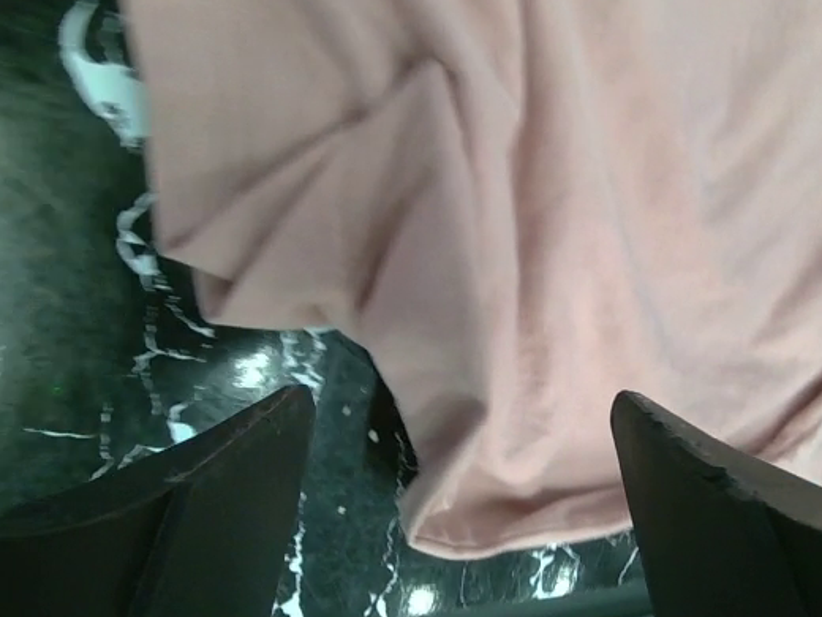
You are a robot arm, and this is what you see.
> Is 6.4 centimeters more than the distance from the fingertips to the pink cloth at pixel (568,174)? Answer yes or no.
no
